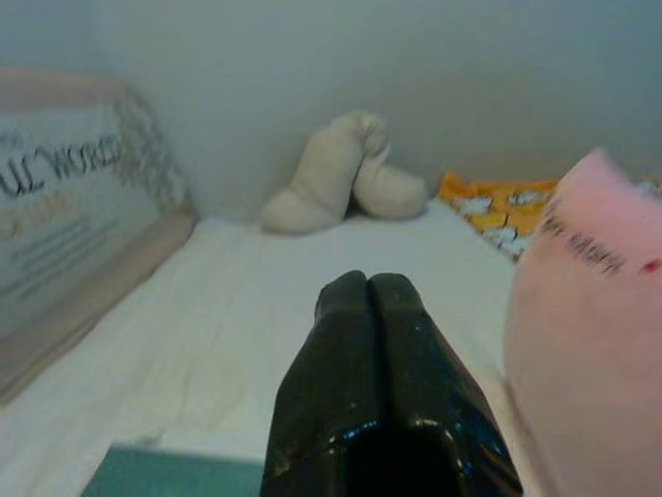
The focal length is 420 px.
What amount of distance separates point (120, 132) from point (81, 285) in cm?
45.8

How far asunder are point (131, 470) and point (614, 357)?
1.471 ft

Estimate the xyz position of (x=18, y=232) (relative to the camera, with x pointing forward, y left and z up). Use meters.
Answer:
(0.703, 0.530, 0.034)

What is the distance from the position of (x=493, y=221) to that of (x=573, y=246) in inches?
29.65

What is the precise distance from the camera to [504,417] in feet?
1.523

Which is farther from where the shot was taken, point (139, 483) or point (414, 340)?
point (139, 483)

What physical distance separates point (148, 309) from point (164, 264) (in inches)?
9.36

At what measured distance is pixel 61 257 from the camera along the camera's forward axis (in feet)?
2.572

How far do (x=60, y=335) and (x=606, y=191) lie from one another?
32.19 inches

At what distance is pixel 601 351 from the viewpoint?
0.977 feet

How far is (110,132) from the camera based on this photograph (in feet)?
3.388

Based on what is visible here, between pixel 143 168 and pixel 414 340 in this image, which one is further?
pixel 143 168

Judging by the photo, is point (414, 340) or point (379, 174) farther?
point (379, 174)

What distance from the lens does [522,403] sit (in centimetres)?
40.0

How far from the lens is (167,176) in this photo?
125.4cm

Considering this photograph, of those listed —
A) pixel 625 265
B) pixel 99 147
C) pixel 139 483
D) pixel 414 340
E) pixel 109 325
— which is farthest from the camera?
pixel 99 147

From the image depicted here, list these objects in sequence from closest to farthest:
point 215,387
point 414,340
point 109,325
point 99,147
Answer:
1. point 414,340
2. point 215,387
3. point 109,325
4. point 99,147

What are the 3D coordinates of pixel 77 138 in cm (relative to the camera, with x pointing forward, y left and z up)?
(90.7, 55.8, 24.6)

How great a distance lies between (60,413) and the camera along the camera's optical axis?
549mm

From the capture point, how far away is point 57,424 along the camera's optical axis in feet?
1.744

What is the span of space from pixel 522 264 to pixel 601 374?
14.3cm

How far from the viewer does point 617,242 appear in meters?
0.313

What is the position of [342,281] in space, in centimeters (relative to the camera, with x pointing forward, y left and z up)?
(9.9, -0.2, -0.7)
